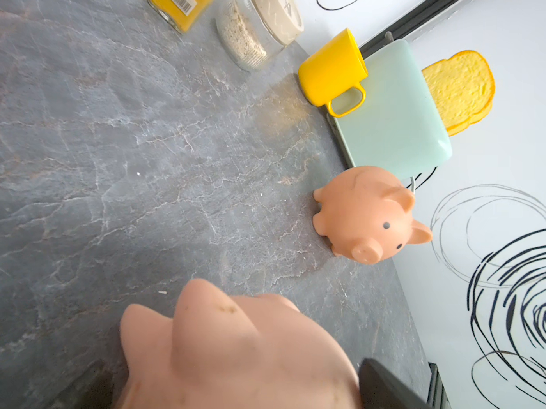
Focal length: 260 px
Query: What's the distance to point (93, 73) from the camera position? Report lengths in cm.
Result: Point (93, 73) sits 15.4 centimetres from the camera.
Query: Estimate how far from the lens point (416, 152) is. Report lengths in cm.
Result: Point (416, 152) is at a depth of 50.9 centimetres.
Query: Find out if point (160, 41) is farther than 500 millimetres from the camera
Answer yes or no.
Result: No.
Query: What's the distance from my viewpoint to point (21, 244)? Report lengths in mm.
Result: The camera is separated from point (21, 244) by 97 millimetres.
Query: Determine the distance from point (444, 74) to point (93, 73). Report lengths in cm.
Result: The distance of point (444, 74) from point (93, 73) is about 54.0 centimetres.
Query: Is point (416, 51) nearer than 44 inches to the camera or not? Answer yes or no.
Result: Yes.
